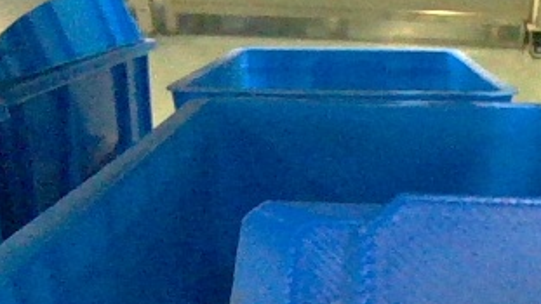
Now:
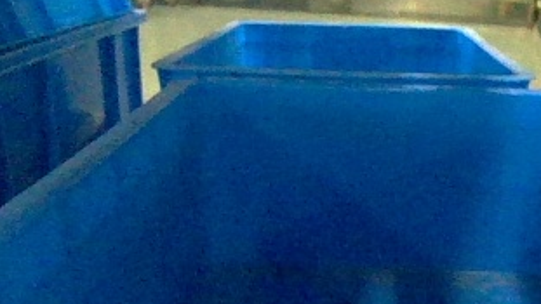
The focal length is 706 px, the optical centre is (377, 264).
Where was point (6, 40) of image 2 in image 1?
[33, 68]
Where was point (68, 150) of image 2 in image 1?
[87, 167]
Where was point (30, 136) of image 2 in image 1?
[54, 155]
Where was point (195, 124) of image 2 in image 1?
[209, 139]
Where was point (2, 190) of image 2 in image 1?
[30, 202]
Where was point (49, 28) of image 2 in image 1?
[70, 56]
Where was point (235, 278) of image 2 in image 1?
hidden
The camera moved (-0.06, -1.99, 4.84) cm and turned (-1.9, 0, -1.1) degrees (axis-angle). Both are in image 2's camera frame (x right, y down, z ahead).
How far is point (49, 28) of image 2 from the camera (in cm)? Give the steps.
Same point in image 1: (70, 56)
Lens distortion: small
Without the rotation = (70, 56) rotated by (1.9, 0, 1.1) degrees = (71, 24)
Parallax in x = 71 - 49 = 22 px
Pixels from centre = 71 - 377 = -306 px
Depth = (focal length * move right - pixels from centre * move ahead) / parallax = (706 * (-0.06) - (-306) * 4.84) / 22 = (-42.36 - (-1481.04)) / 22 = 1438.68 / 22 = 65.4 cm
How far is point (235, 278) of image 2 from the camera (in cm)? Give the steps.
Same point in image 1: hidden, so can't triangulate
Depth ≈ 56.9 cm
